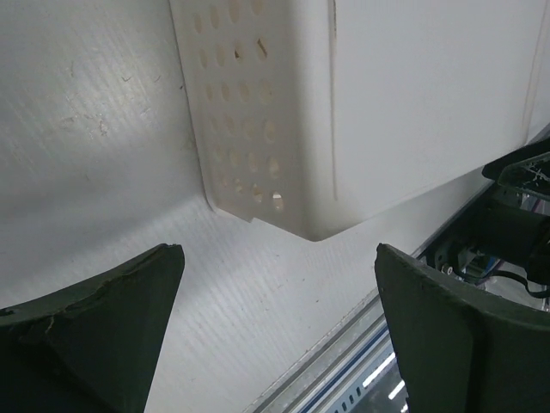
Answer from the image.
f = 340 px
closest to cam between the spot at pixel (262,372) and the spot at pixel (502,300)?

spot at pixel (502,300)

closest to cam between the spot at pixel (267,378) and the spot at pixel (474,118)?

spot at pixel (474,118)

closest to cam between the spot at pixel (301,262) and the spot at pixel (78,230)?

spot at pixel (78,230)

How far from the camera would you say the spot at pixel (233,193) is in m? Leave out the unit.

0.170

How far is it from the spot at pixel (267,378) over to the spot at pixel (474,118) in m? Leave out the unit.

0.229

